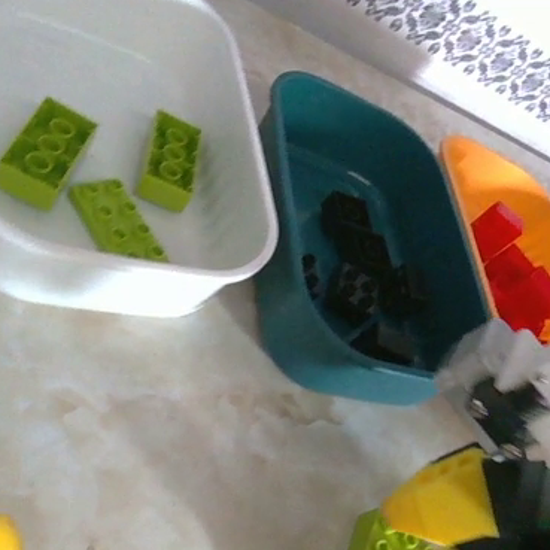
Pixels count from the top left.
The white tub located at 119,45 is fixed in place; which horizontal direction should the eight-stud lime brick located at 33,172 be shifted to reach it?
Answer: Right
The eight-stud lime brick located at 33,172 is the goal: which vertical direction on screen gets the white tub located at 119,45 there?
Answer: Down
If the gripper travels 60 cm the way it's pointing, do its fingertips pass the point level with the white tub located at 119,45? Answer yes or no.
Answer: Yes
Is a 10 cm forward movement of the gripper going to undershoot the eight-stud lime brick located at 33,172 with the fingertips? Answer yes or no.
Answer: Yes
